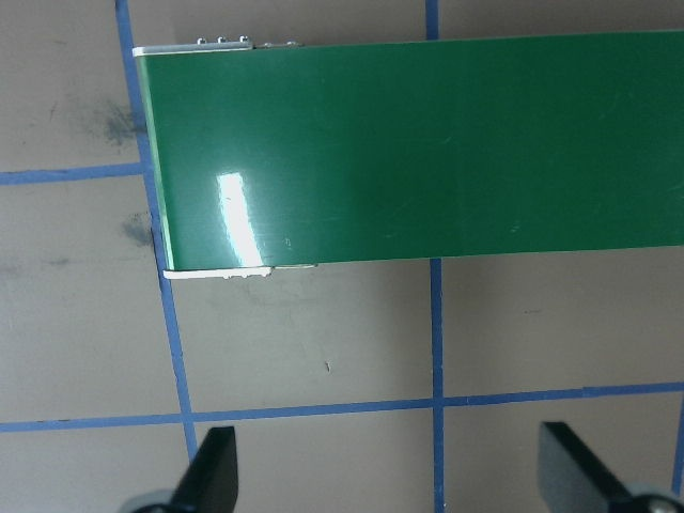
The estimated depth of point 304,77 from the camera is 33.6 centimetres.
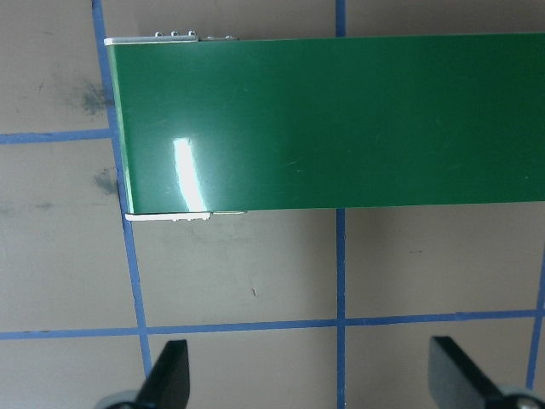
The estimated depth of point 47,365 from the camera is 48.8 centimetres.
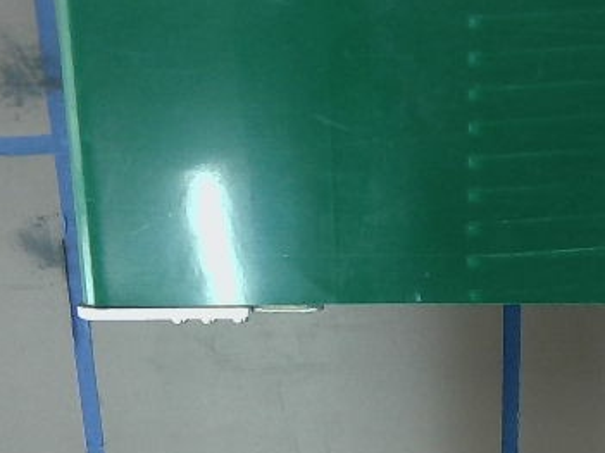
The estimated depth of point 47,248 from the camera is 45.7 centimetres.
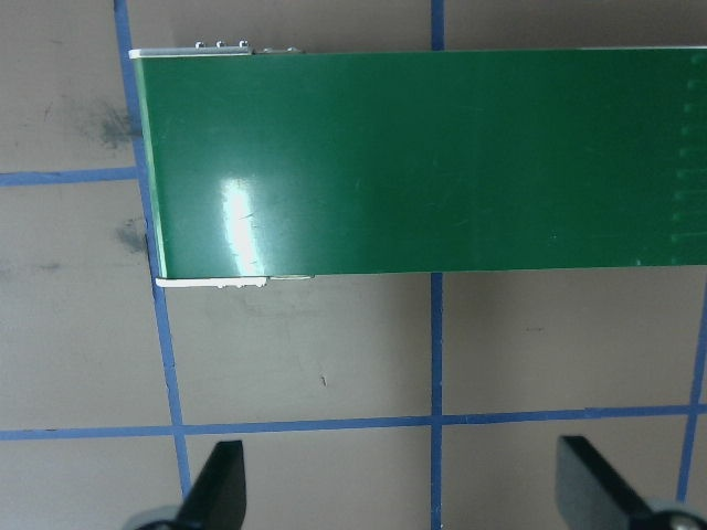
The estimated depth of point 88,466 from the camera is 48.4 centimetres.
